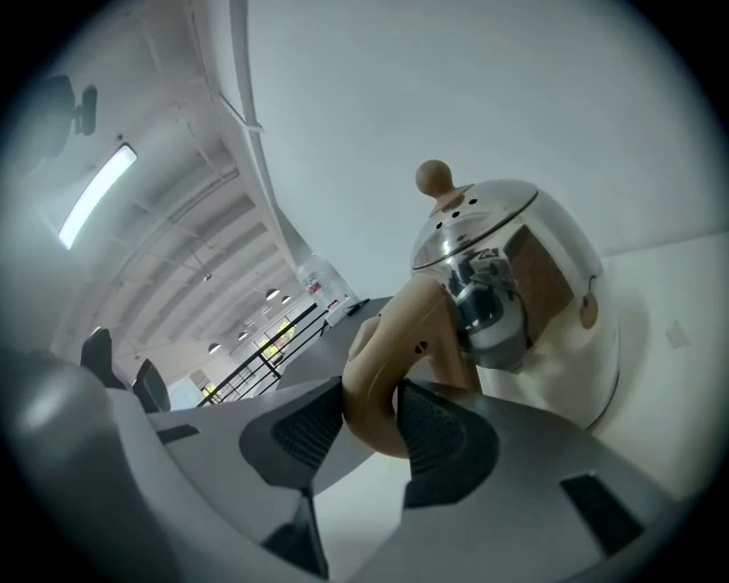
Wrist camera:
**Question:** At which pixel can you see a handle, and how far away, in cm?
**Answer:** (393,343), 10 cm

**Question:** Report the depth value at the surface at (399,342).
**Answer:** I'd estimate 10 cm.

